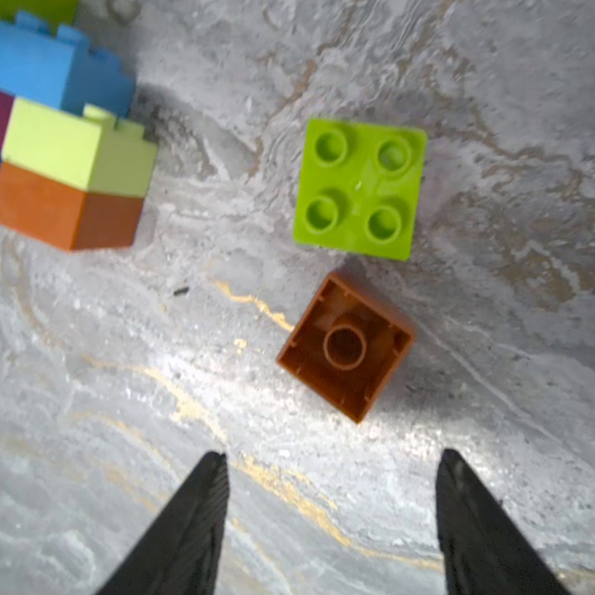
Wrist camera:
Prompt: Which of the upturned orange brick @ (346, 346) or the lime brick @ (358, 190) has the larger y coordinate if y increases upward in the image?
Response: the lime brick

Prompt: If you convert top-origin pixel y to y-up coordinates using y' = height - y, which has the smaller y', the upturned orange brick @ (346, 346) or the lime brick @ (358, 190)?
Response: the upturned orange brick

